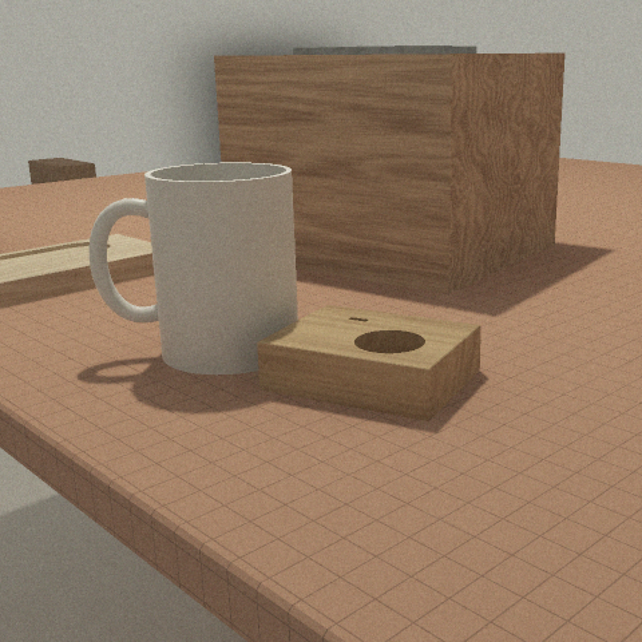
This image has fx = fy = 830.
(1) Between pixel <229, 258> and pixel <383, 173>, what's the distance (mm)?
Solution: 216
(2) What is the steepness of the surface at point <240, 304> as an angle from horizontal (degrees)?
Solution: 90
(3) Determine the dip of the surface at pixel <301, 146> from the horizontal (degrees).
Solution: 90
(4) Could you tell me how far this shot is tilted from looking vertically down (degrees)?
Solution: 72
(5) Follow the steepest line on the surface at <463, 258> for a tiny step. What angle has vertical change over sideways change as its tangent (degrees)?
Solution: 90
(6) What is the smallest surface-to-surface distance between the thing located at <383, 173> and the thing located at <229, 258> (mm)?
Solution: 141
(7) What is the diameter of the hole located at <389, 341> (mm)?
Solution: 39
